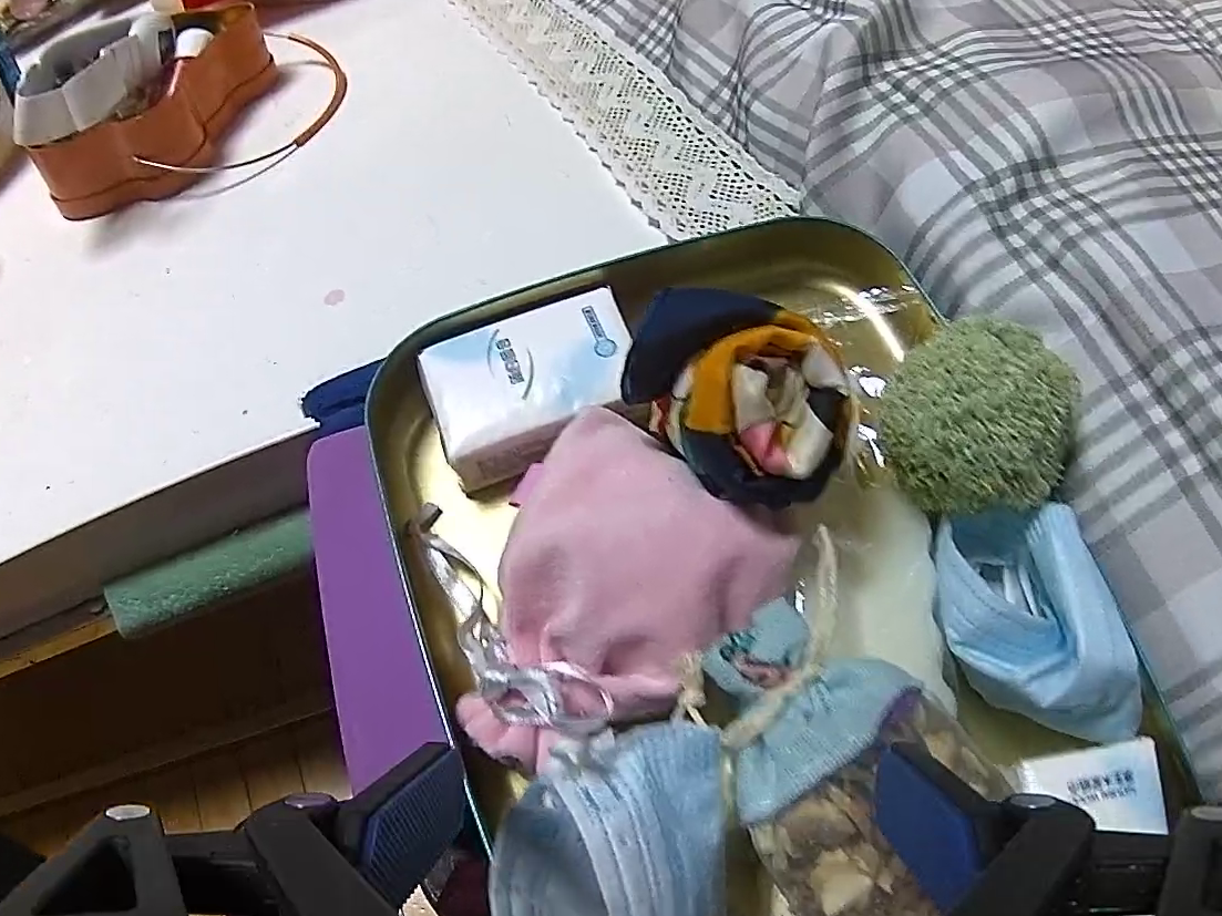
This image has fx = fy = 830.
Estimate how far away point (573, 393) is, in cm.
26.4
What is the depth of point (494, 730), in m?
0.216
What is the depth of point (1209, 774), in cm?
21.4
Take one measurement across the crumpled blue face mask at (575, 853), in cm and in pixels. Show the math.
Real size ≈ 5.2 cm
Endpoints: (493, 853), (725, 853)
Apparent size = 725 - 493 = 232 px
